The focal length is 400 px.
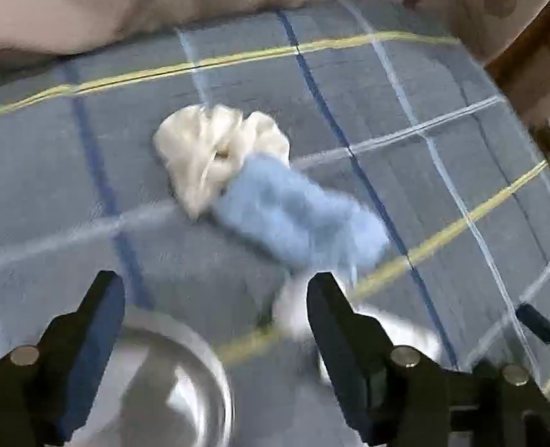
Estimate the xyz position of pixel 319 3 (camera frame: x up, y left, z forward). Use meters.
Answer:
(0.231, -0.055, 0.374)

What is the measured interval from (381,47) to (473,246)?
0.229m

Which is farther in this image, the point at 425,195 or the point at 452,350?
the point at 425,195

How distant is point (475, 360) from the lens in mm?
309

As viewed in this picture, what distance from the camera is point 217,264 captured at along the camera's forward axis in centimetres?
26.6

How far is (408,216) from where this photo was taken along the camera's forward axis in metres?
0.338

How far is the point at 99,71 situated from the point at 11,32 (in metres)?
0.079

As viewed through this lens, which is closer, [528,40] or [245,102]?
[245,102]

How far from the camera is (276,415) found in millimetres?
242

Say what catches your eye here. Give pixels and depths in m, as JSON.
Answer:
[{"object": "light blue cloth", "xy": [295, 220], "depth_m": 0.257}, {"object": "cream scrunchie", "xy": [215, 150], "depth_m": 0.264}, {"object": "steel bowl", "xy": [157, 404], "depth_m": 0.217}, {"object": "white rolled towel", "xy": [289, 310], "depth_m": 0.269}]

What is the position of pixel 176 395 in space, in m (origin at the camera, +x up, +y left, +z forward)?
(-0.108, 0.057, 0.223)

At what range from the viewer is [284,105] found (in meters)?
0.329

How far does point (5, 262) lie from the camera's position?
0.211 m

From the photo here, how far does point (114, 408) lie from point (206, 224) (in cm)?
13.9

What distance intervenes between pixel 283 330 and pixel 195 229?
9.3 cm

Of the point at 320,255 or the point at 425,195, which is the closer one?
the point at 320,255

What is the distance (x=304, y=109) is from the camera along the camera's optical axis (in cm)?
33.6

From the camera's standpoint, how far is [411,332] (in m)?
0.254
